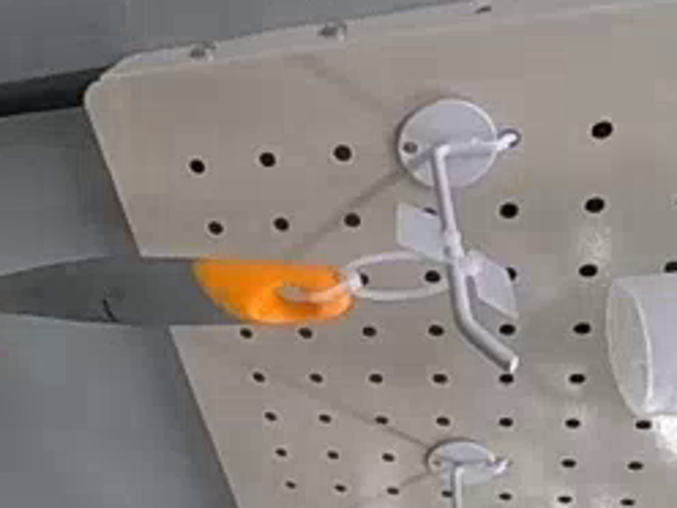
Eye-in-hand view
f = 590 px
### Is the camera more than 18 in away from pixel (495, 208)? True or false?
False.

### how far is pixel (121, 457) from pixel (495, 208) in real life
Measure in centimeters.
They're about 32.4 cm apart.

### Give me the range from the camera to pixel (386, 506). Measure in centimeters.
Close to 34.1 cm.

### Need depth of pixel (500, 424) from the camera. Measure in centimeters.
That's 29.2 cm.

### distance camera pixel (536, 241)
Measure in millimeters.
Depth: 232 mm.

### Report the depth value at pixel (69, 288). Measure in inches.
Its depth is about 6.7 in.

